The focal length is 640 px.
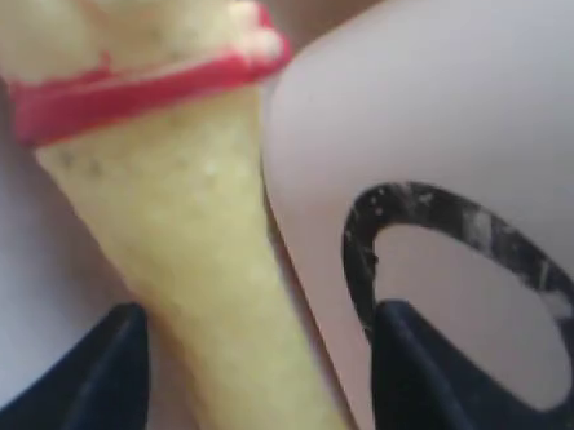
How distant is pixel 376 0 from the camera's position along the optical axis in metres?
0.23

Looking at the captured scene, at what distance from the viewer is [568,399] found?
0.13 meters

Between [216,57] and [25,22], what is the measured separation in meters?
0.03

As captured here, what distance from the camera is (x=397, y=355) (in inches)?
3.94

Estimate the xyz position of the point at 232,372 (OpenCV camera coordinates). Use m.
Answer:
(-0.010, 0.030, 0.122)

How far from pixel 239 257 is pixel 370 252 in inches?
1.79

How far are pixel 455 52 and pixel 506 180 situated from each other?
2.7cm

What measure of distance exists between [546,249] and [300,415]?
56 millimetres

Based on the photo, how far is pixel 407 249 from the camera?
14.5cm

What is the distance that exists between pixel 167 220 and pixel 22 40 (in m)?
0.04

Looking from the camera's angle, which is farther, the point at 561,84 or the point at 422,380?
the point at 561,84

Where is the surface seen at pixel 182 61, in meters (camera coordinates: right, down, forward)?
(-0.015, -0.023, 0.093)

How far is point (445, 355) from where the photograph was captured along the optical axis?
0.10m

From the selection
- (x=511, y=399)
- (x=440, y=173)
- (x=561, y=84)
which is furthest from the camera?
(x=440, y=173)

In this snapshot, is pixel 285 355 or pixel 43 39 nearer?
pixel 43 39

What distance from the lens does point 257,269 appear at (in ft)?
0.40

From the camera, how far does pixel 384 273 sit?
153 mm

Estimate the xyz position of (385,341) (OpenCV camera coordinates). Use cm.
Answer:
(1.6, 2.1, 10.7)

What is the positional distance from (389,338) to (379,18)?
0.08 meters

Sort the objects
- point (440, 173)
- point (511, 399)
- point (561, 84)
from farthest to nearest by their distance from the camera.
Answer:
1. point (440, 173)
2. point (561, 84)
3. point (511, 399)

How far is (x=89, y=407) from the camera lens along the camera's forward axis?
8.3cm

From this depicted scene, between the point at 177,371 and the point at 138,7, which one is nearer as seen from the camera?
the point at 138,7

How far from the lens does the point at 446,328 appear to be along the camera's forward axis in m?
0.15
